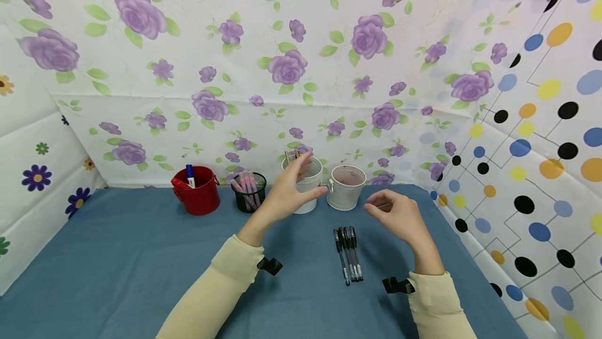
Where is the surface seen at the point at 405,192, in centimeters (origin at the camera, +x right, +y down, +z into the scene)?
(34.3, 8.1, 77.0)

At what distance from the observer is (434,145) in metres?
0.689

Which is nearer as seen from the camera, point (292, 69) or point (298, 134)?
point (292, 69)

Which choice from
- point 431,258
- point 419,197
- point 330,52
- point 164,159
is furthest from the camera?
point 419,197

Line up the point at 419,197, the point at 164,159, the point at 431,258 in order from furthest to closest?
the point at 419,197 > the point at 164,159 > the point at 431,258

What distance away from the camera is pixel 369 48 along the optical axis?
1.682 ft

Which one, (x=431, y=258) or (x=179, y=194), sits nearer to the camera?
(x=431, y=258)

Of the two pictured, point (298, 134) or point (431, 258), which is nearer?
point (431, 258)

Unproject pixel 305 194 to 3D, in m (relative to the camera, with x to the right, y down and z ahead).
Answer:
(0.004, 0.050, 0.429)

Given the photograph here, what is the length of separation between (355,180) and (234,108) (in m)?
0.399

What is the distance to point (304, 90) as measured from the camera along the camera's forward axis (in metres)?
0.560

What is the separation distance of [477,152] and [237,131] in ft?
2.005

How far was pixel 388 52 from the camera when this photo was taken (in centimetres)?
52.5

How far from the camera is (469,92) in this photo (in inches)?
22.54

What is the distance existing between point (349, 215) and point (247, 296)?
34.0 cm

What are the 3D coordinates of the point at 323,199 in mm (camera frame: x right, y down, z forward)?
(61, 96, 695)

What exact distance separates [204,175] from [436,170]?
27.05 inches

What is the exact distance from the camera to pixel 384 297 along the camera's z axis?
0.489 meters

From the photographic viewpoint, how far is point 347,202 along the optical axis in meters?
0.644

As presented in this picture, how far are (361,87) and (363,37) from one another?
11.6 cm

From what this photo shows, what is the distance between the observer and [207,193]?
59.1 centimetres

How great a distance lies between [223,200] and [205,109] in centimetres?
28.0

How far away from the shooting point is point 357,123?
0.629 meters
